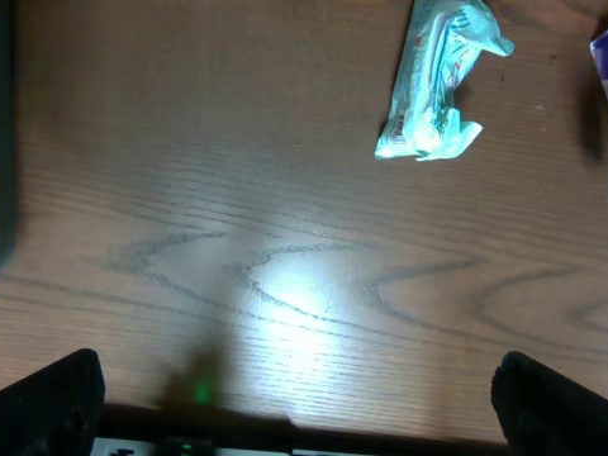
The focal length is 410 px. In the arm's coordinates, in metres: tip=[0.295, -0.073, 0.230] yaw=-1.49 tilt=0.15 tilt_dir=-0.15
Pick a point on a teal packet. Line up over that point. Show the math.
Teal packet: pixel (454, 31)
Going straight down, the gripper lands at: (285, 178)
Error right in the picture ≈ 0.100 m
Error up in the picture ≈ 0.101 m
Picture right, in the arm's axes = (cos(yaw), sin(yaw)) = (cos(-1.49), sin(-1.49)) = (0.081, -0.997)
Picture up, in the arm's axes = (-sin(yaw), cos(yaw)) = (0.997, 0.081)
Move = error right × picture right + error up × picture up = 0.100 × (0.081, -0.997) + 0.101 × (0.997, 0.081) = (0.109, -0.092) m
New position = tip + move = (0.295, -0.073) + (0.109, -0.092) = (0.404, -0.165) m
Length of the move = √(0.109² + (-0.092)²) = 0.143 m
Already lined up (within 0.02 m)? 0.143 ≥ 0.02, so no
